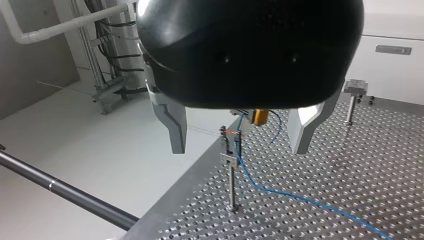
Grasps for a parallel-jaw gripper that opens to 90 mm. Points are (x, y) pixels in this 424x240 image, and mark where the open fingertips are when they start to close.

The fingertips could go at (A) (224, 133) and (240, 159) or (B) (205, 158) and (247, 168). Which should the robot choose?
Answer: A

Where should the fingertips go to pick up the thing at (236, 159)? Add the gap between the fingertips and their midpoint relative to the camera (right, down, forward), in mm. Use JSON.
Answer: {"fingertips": [[216, 142], [245, 149]], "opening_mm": 48, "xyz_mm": [24, 29, 457]}

